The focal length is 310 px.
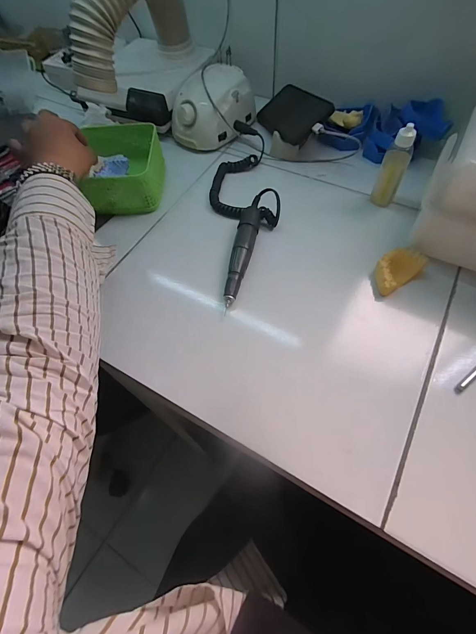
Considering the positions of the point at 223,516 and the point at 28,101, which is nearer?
the point at 223,516

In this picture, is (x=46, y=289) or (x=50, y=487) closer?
(x=50, y=487)

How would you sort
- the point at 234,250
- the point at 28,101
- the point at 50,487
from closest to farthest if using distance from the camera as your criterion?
the point at 50,487, the point at 234,250, the point at 28,101

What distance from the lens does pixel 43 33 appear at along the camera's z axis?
70.4cm

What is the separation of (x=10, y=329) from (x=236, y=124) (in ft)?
1.583

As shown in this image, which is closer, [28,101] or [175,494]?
[28,101]

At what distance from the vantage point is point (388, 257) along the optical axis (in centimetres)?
38.7

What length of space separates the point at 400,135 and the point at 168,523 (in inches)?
46.03

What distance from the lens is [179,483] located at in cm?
103.8

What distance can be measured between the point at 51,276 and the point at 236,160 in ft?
1.218

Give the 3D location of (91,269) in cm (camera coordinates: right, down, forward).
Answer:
(-14.5, -4.7, 30.6)

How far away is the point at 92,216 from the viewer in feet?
1.115

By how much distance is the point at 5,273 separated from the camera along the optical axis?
0.249m

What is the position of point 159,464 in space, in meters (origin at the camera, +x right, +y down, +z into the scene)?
(-0.259, 0.488, 1.026)

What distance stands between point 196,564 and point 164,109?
2.524 ft

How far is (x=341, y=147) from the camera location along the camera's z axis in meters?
0.520

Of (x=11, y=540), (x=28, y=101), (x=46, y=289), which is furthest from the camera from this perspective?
(x=28, y=101)

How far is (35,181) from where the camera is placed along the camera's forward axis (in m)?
0.301

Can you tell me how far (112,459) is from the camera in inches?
37.98

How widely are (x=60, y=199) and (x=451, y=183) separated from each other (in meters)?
0.410

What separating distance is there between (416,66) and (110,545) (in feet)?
4.666

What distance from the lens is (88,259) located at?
30.6cm

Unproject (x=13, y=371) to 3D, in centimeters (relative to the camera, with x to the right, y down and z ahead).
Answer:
(-15.2, 3.7, 21.0)
